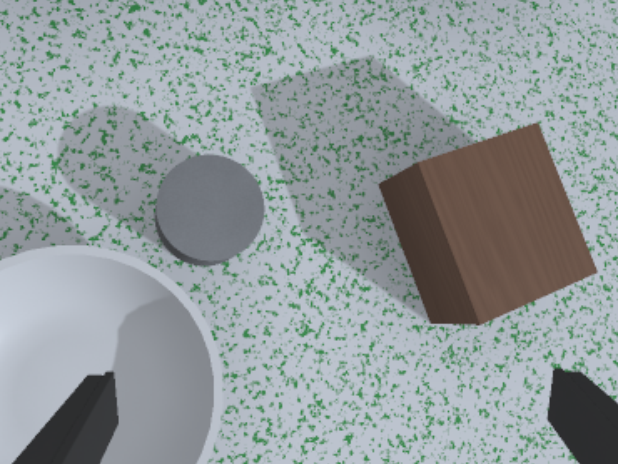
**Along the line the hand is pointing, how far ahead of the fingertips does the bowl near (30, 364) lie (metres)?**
0.059

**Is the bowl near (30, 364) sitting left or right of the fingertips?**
left

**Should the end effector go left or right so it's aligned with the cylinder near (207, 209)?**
left

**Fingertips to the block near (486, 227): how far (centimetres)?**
10.3

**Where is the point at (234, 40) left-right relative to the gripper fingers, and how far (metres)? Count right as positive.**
-0.032

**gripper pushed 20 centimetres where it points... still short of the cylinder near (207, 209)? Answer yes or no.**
No

